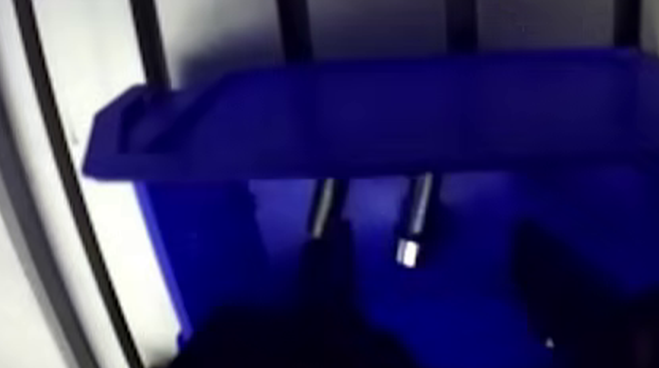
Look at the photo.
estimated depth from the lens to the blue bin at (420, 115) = 13.2 centimetres
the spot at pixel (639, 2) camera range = 15.8 centimetres
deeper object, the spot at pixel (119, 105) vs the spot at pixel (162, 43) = the spot at pixel (162, 43)
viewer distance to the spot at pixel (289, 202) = 20.7 centimetres
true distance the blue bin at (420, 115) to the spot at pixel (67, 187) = 16.0 centimetres
